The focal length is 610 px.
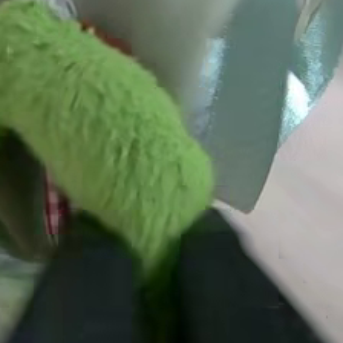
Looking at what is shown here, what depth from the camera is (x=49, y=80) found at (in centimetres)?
7.5

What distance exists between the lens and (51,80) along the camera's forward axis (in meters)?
0.075

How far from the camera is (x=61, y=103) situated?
2.92 inches

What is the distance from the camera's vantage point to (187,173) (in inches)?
3.02

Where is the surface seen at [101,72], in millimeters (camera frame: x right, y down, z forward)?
(-9, -12, 75)

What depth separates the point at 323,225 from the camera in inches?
11.66

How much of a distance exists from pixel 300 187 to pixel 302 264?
1.98 inches

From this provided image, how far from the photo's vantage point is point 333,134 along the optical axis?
1.170ft

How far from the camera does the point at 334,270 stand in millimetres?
278

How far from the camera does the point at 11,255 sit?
0.090 m

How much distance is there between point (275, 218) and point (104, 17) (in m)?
0.207

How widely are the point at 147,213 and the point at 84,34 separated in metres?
0.026

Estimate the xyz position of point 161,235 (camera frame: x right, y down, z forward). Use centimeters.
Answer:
(-0.1, 0.8, 7.6)

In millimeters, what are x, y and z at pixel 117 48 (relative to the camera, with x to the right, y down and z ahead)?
(-8, -19, 92)

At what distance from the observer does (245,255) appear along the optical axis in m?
0.076
